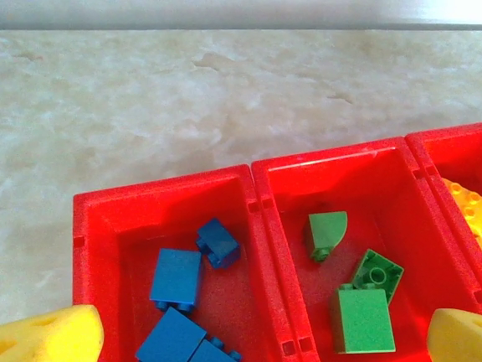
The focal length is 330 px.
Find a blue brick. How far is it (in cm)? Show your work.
Pixel: (168, 348)
Opposite edges: (150, 334), (187, 360)
Span in the image = sqrt((187 - 150)**2 + (360 - 334)**2) = 45 px
Physical span ~ 3.2 cm
Depth = focal length * physical span / span in the image = 330 * 3.2 / 45 = 23.5 cm
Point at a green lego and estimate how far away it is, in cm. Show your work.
Pixel: (326, 228)
Opposite edges: (325, 213), (325, 258)
Span in the image = 258 - 213 = 45 px
Physical span ~ 3.6 cm
Depth = focal length * physical span / span in the image = 330 * 3.6 / 45 = 26.4 cm
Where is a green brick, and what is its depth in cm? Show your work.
Pixel: (361, 328)
Opposite edges: (358, 290), (365, 353)
Span in the image = sqrt((365 - 358)**2 + (353 - 290)**2) = 63 px
Physical span ~ 3.8 cm
Depth = focal length * physical span / span in the image = 330 * 3.8 / 63 = 19.9 cm
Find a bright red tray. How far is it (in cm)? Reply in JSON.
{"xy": [252, 313], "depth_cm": 26.2}
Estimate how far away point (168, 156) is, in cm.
32.6
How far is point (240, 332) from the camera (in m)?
0.256
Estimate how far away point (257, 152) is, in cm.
33.2
